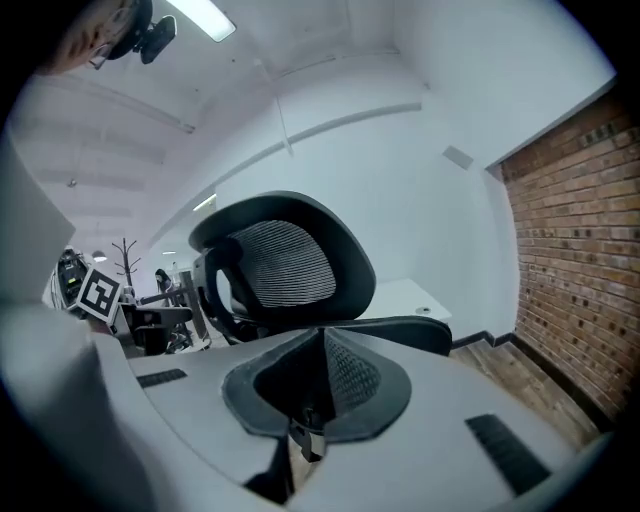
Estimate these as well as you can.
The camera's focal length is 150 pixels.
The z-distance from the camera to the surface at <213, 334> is 226 centimetres.
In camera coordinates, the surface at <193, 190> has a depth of 156 centimetres.
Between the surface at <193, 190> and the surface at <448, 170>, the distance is 278 centimetres.
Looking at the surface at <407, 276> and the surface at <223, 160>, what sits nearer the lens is the surface at <407, 276>.
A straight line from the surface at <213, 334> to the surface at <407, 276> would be 322 centimetres long.
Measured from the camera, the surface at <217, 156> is 140 centimetres away.
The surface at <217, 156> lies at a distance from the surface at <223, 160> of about 16 centimetres.
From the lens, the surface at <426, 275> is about 101 centimetres away.
